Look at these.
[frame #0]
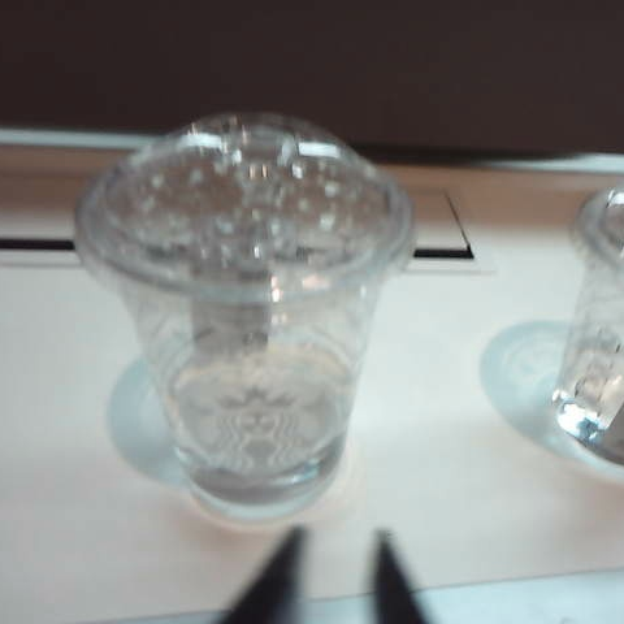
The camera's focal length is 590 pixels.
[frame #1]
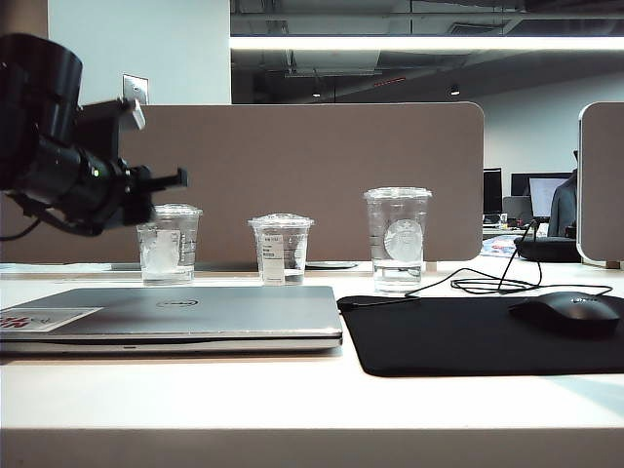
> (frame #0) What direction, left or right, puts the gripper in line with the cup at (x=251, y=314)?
To reach the cup at (x=251, y=314), the hand has to go left.
